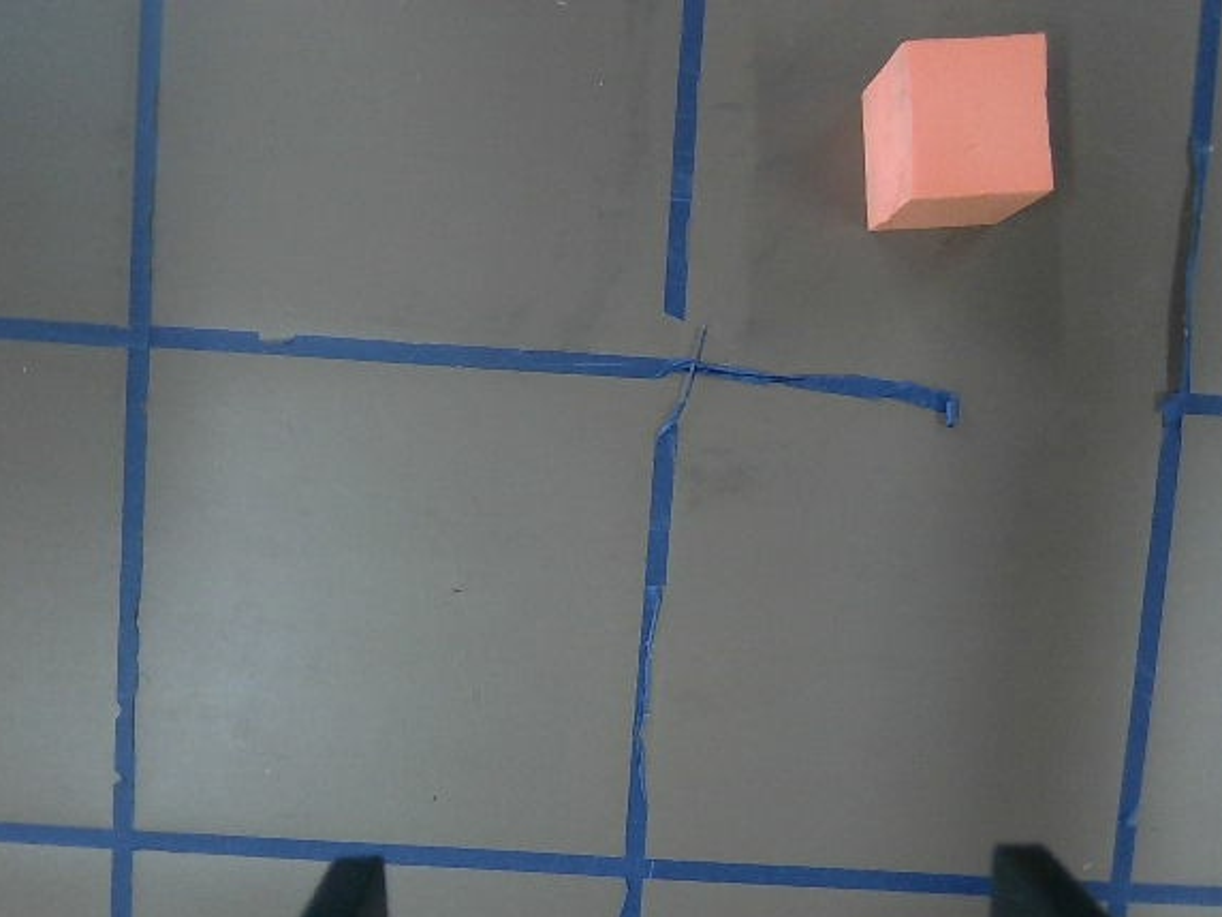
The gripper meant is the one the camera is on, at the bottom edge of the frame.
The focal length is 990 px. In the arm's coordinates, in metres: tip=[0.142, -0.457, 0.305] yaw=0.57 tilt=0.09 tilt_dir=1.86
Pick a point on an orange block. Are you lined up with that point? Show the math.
Orange block: at (958, 129)
Spot straight below the gripper: (624, 630)
Gap right in the image: about 0.136 m
Gap up in the image: about 0.206 m
Image right, in the arm's axes = (cos(yaw), sin(yaw)) = (cos(0.57), sin(0.57)) = (0.842, 0.540)
Image up, in the arm's axes = (-sin(yaw), cos(yaw)) = (-0.540, 0.842)
Move = gap right * image right + gap up * image up = 0.136 * (0.842, 0.540) + 0.206 * (-0.540, 0.842) = (0.003, 0.247) m
Goal = tip + move = (0.142, -0.457) + (0.003, 0.247) = (0.145, -0.210) m
Distance to move = sqrt(0.003^2 + 0.247^2) = 0.247 m
Lined up (within 0.02 m)? 0.247 >= 0.02, so no
